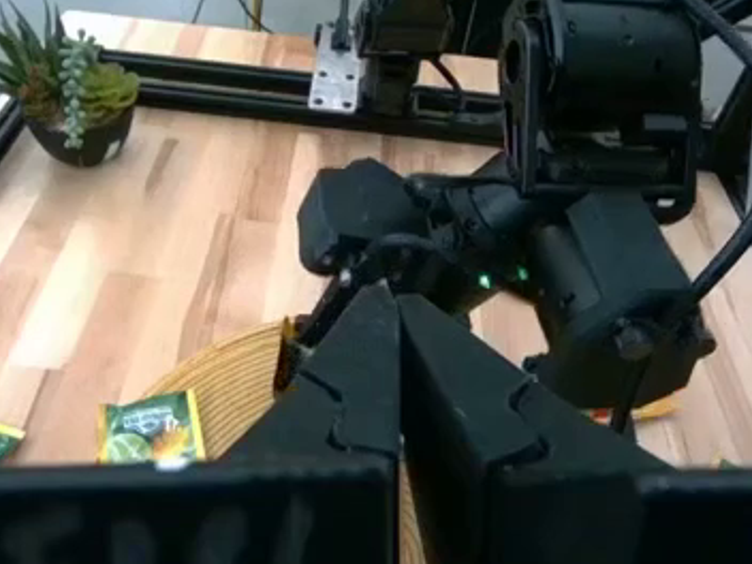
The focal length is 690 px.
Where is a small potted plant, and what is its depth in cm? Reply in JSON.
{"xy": [73, 90], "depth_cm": 60.6}
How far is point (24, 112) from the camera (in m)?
0.612
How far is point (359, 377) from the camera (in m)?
0.076
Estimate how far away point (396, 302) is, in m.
0.101
